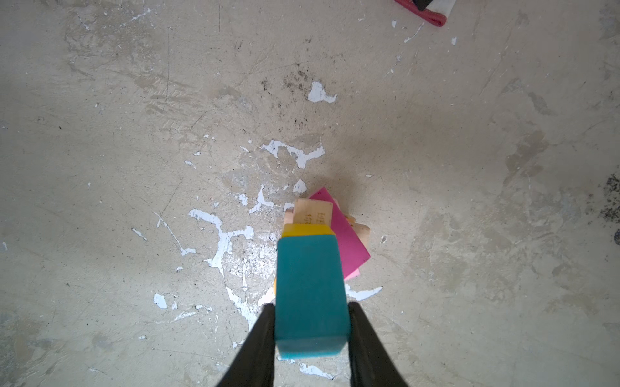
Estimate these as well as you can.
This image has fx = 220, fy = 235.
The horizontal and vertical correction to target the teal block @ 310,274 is 0.2 cm right and 1.4 cm up.
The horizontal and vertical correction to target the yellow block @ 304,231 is 0.1 cm left and 1.9 cm up.
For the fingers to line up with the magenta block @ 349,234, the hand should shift 3.0 cm right.
